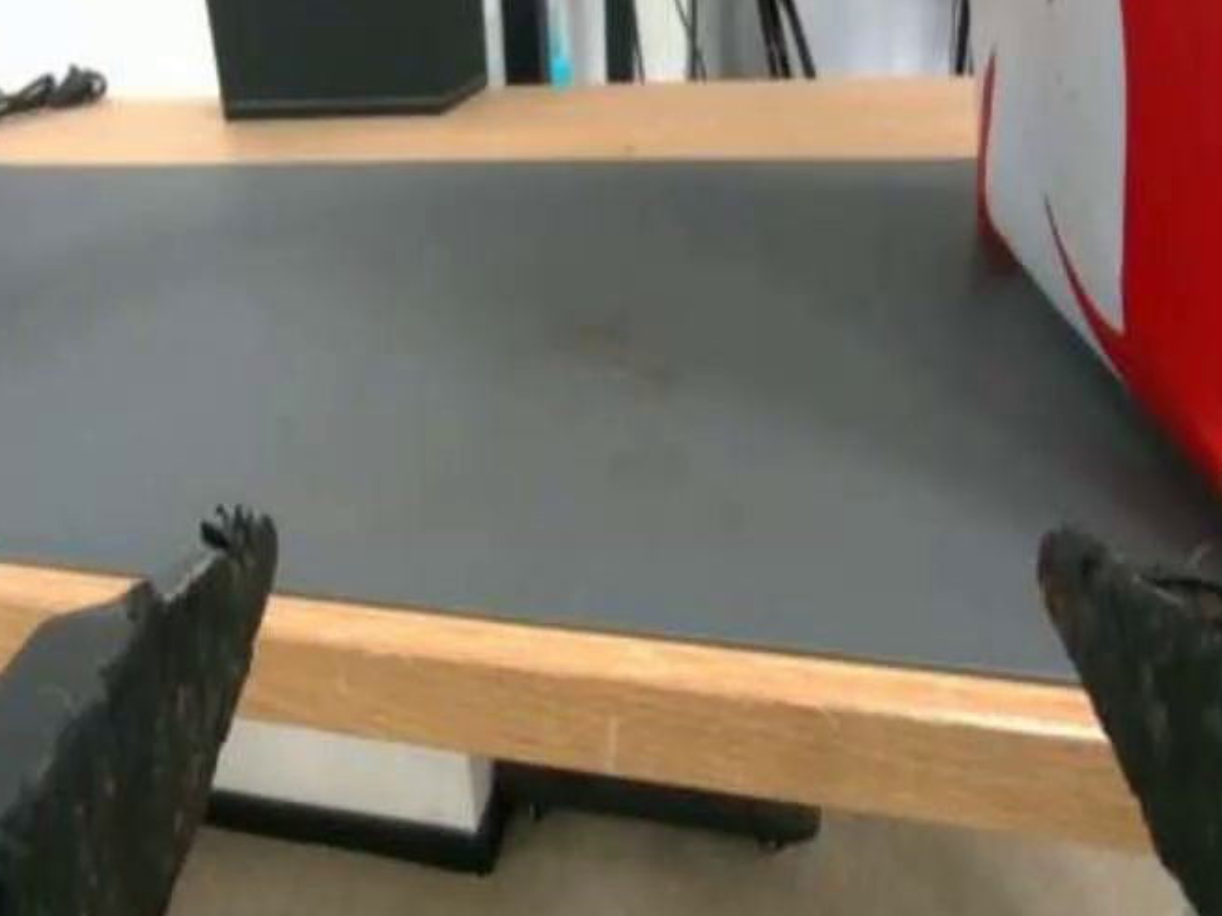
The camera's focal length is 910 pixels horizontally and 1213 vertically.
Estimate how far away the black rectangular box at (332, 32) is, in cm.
75.7
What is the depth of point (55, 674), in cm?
8.8
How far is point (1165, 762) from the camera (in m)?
0.10
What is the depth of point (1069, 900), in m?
1.13
